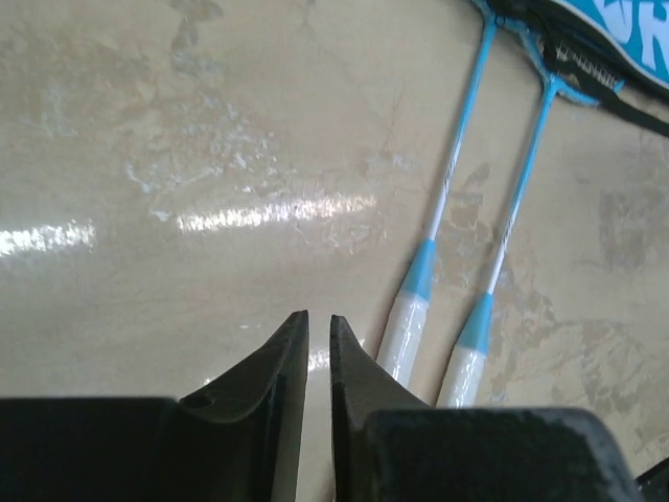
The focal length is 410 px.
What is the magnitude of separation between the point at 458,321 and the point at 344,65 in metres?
0.215

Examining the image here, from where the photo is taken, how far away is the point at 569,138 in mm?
389

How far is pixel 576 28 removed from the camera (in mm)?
344

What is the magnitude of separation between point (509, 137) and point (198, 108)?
0.260m

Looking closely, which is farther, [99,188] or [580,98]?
[580,98]

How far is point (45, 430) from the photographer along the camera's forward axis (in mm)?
31

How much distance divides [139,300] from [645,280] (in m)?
0.486

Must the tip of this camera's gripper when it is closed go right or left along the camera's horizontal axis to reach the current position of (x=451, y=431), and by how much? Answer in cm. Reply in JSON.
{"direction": "right", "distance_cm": 1.7}

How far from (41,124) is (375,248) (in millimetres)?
214

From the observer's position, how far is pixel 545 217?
0.373 m

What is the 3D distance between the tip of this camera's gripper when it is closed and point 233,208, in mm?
136

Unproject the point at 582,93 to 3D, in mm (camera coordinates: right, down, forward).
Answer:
(229, -153, 383)

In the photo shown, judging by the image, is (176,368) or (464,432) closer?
(464,432)

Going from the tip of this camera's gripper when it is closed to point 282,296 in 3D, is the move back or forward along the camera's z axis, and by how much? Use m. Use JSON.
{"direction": "forward", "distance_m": 0.121}

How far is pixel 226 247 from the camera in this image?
0.838 ft

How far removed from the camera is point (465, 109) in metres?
0.328

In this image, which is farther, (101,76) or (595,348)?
(595,348)

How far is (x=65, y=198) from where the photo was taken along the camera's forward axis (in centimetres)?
22.1

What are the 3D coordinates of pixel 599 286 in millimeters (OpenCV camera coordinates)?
(257, 31, 402)

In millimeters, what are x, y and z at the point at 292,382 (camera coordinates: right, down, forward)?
(-12, 31, 100)

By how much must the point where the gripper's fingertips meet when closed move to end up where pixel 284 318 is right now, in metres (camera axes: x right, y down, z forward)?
(-0.029, 0.018, 0.121)

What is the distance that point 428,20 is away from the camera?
325 millimetres

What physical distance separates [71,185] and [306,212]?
0.451 ft

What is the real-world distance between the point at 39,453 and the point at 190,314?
0.227 metres

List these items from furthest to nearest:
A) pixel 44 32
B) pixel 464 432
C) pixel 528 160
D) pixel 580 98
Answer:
1. pixel 580 98
2. pixel 528 160
3. pixel 44 32
4. pixel 464 432

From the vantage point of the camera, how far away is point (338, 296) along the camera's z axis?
28.6 cm

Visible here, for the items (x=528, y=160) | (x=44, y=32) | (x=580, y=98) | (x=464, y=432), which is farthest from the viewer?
(x=580, y=98)
